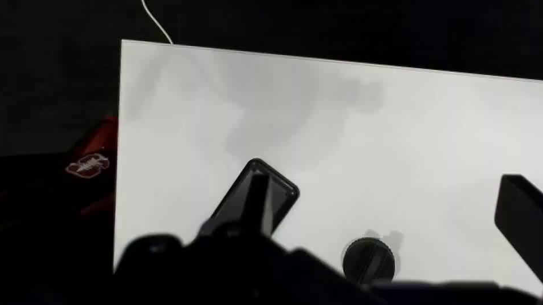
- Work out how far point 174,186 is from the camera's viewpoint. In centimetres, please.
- 62.6 centimetres
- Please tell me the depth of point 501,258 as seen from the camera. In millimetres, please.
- 527 millimetres
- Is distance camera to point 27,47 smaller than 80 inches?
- yes
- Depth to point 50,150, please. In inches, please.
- 61.4 inches
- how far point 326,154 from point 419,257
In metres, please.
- 0.187 metres
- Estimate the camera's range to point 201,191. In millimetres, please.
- 616 millimetres
